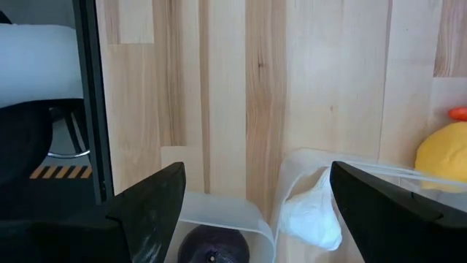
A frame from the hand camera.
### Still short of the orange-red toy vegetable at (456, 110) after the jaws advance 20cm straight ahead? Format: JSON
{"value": false}

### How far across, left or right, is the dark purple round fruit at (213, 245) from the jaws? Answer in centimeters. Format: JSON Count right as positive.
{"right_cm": -3.1}

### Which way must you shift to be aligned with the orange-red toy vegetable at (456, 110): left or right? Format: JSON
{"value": "right"}

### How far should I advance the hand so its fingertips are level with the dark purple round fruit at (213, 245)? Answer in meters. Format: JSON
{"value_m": 0.065}

